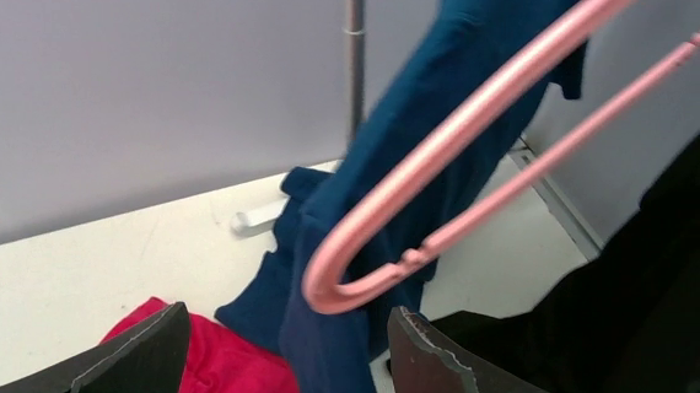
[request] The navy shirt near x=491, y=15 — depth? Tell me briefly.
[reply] It's roughly 258 millimeters from the lens.
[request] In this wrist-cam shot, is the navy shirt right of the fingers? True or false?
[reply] true
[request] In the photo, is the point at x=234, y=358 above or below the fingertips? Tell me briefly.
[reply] In the photo, the point at x=234, y=358 is below the fingertips.
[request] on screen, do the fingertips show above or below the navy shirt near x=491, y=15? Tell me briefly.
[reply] The fingertips appear below the navy shirt near x=491, y=15 in the picture.
